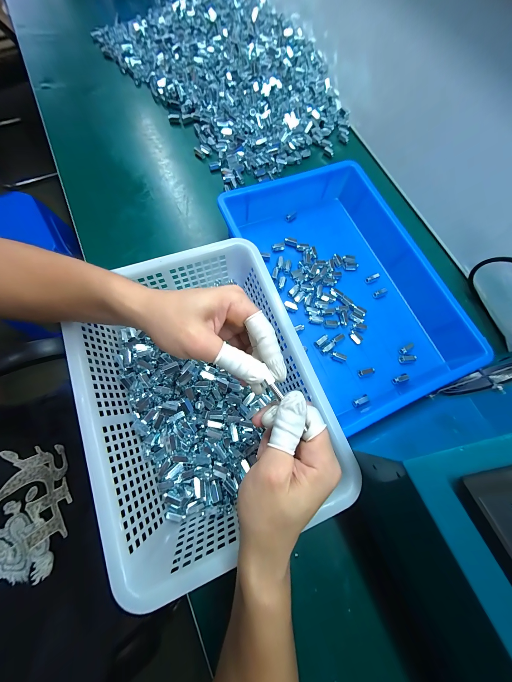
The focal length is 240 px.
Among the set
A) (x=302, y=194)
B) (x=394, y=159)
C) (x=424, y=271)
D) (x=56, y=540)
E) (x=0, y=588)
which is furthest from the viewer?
(x=394, y=159)

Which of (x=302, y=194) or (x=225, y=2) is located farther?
(x=225, y=2)

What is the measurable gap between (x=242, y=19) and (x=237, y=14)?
14 millimetres

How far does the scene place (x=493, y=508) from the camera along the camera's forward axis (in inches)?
5.42

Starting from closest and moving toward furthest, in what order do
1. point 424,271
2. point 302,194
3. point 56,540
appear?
1. point 56,540
2. point 424,271
3. point 302,194

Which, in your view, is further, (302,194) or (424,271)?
(302,194)

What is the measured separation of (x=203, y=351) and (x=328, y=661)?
0.355 meters

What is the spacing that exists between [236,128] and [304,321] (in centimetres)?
40.9

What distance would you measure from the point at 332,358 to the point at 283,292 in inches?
4.91

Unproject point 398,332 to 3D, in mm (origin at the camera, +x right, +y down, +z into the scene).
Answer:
(221, -13, 373)

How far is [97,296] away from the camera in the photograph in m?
0.195

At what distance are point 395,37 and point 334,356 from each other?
53.2 cm

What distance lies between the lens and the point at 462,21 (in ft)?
1.091

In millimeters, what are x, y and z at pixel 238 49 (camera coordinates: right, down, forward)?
(-36, -604, 498)

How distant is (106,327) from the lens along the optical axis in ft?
1.016

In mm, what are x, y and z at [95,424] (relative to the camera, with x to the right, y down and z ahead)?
(-157, 81, 235)

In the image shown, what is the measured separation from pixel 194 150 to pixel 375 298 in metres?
0.431

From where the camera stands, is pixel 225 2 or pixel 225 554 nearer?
pixel 225 554

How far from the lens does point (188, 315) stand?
0.179m

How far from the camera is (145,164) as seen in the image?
44.7cm

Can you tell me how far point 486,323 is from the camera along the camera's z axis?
1.272 ft

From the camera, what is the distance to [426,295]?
368 millimetres

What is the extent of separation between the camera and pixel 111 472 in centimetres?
22.9
